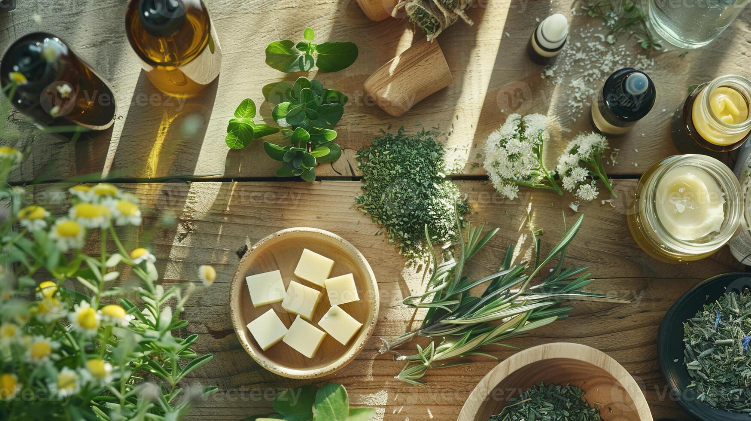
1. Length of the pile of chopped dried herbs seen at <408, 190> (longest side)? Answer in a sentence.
Taking its longest dimension, the pile of chopped dried herbs seen at <408, 190> measures about 4.0 in.
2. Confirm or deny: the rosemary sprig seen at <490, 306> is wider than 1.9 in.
Yes
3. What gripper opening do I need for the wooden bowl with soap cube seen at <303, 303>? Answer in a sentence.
The width of the wooden bowl with soap cube seen at <303, 303> is 4.5 in.
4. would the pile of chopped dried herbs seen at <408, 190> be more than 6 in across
No
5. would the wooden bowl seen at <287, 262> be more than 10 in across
No
